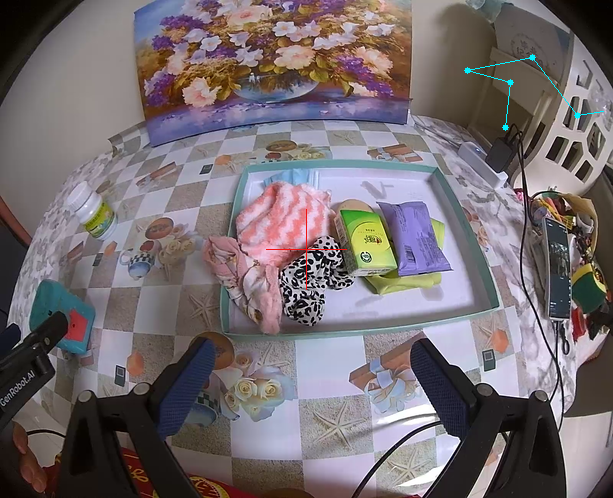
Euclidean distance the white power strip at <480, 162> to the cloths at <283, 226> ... 42 centimetres.
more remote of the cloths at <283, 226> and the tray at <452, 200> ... The tray.
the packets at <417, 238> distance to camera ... 23 centimetres.
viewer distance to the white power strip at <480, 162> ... 34 centimetres.
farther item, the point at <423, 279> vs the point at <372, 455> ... The point at <423, 279>.
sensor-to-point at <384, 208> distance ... 25 centimetres.
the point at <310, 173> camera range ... 29 centimetres.
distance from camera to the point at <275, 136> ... 39 centimetres.
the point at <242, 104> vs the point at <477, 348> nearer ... The point at <477, 348>.
